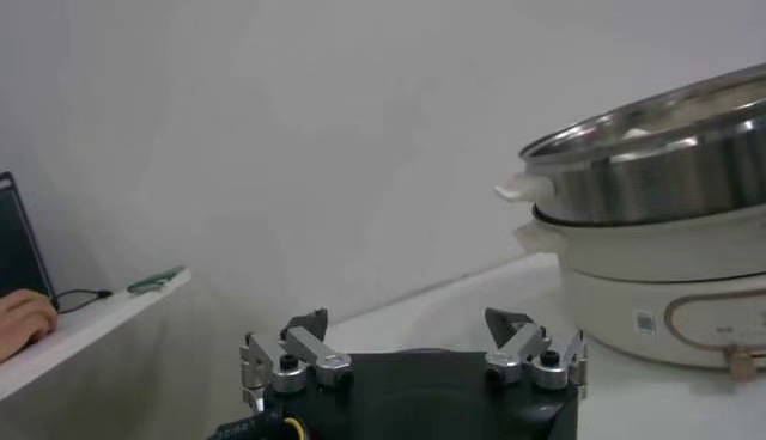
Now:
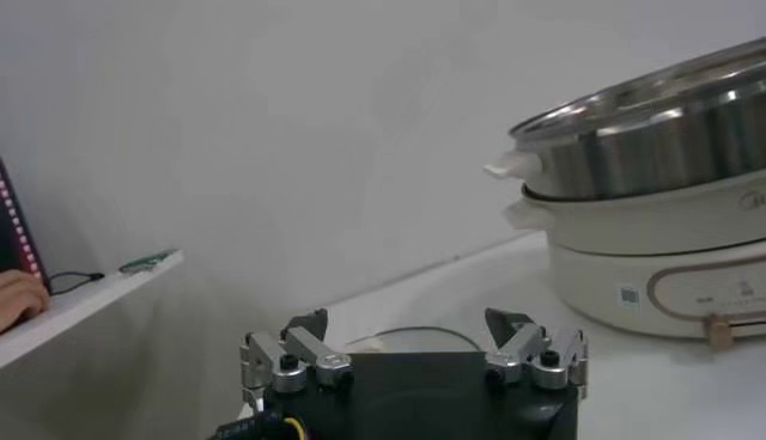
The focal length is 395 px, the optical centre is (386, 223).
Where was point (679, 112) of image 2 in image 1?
[695, 141]
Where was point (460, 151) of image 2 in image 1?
[467, 169]
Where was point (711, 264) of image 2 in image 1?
[730, 294]
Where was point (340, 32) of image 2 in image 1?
[348, 52]
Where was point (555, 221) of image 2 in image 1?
[568, 245]
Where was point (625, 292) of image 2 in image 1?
[641, 319]
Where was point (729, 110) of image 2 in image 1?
[746, 140]
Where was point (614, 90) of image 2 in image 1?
[625, 110]
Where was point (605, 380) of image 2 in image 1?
[621, 410]
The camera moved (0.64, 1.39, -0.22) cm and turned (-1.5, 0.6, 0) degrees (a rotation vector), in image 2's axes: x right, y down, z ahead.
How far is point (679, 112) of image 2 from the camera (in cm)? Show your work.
Same point in image 1: (695, 141)
Lens distortion: small
Without the rotation = (695, 141) rotated by (1.5, -0.6, 0) degrees = (690, 131)
Shift in y = 131 - 112 = 19 px
Pixels from centre = 131 - 223 = -92 px
Depth = (focal length * move down - pixels from centre * move ahead) / shift = (395 * 1.39 - (-92) * (-0.22)) / 19 = (549.05 - 20.24) / 19 = 528.81 / 19 = 27.8 cm
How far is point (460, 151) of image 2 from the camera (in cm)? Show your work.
Same point in image 1: (467, 169)
Lens distortion: small
Without the rotation = (467, 169) rotated by (1.5, -0.6, 0) degrees = (463, 159)
Shift in y = 159 - 151 = 8 px, too small to triangulate
Estimated depth ≈ 71.5 cm
